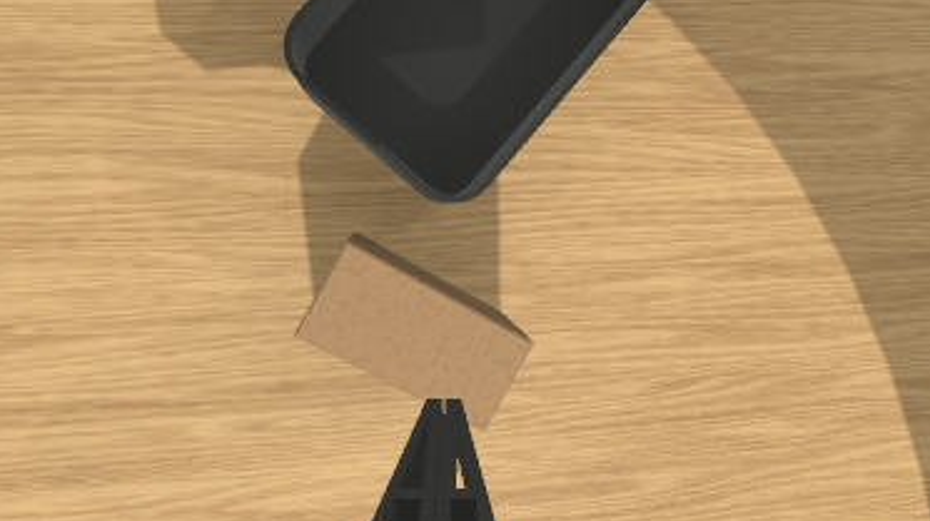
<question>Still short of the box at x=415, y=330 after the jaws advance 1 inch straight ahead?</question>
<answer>yes</answer>
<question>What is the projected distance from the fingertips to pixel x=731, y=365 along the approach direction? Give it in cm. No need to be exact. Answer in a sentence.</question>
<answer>In the pointing direction, the distance still to close between the jaws and pixel x=731, y=365 is 10 centimeters.</answer>
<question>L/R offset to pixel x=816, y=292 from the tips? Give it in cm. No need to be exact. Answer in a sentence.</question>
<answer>The lateral move that lines the hand up with pixel x=816, y=292 is 14 centimeters right.</answer>
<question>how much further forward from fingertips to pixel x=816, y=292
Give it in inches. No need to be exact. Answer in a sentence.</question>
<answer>Along the gripper's pointing direction, pixel x=816, y=292 lies ahead of the fingertips by 5 inches.</answer>
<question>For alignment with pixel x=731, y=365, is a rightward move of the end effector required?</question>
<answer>yes</answer>
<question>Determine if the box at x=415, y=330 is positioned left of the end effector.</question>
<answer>yes</answer>
